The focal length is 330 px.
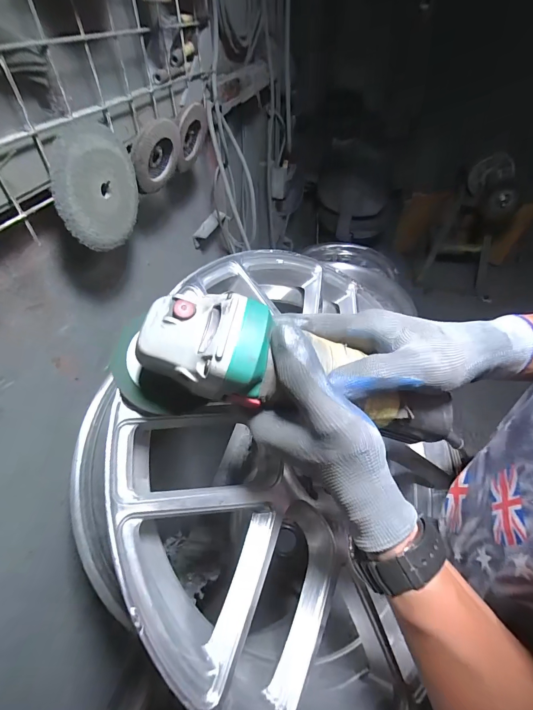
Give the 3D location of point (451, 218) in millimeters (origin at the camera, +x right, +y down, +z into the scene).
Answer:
(983, -728, 1728)

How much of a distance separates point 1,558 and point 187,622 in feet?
0.965

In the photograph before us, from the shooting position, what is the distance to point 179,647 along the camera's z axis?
0.793 ft

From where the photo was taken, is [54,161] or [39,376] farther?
[39,376]

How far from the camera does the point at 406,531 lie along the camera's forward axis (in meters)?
0.210

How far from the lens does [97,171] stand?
353mm

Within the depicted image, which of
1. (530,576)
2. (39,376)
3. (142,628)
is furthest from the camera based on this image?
(39,376)

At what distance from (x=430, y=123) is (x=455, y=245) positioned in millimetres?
817

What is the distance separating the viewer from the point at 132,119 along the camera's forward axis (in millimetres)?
411

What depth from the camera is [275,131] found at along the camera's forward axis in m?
1.105

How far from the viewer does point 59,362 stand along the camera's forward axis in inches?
17.26

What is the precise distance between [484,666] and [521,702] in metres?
0.022

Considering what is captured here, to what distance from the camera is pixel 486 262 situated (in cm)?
188.5

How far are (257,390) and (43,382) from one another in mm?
342

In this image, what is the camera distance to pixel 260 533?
32.5cm

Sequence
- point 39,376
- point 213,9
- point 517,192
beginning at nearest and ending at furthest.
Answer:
1. point 39,376
2. point 213,9
3. point 517,192

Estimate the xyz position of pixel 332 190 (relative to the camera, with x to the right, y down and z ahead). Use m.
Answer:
(0.310, -0.781, 1.539)

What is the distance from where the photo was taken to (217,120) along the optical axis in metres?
0.591

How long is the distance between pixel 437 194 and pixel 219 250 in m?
1.373

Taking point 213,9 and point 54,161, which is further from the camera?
point 213,9

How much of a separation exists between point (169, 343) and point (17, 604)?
48.7cm

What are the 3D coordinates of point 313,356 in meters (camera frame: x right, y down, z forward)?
(0.030, 0.001, 0.209)

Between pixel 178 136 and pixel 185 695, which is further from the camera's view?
pixel 178 136
